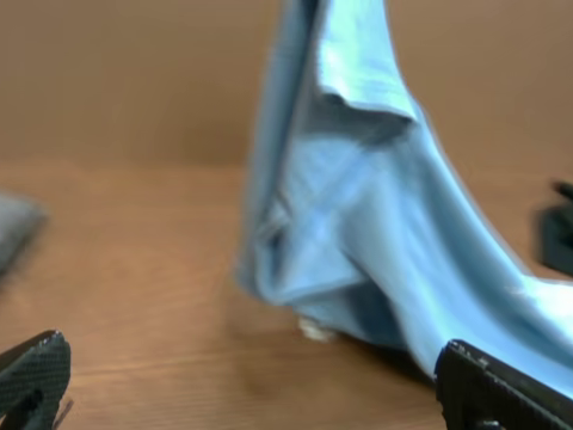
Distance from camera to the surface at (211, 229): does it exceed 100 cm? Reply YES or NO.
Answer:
NO
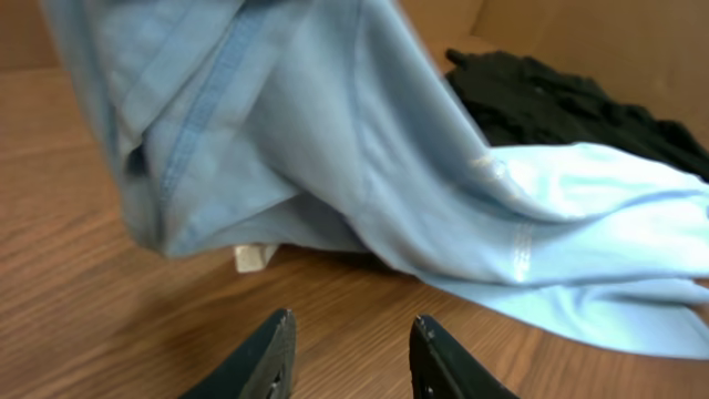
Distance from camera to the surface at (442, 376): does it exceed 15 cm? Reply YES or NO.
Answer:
NO
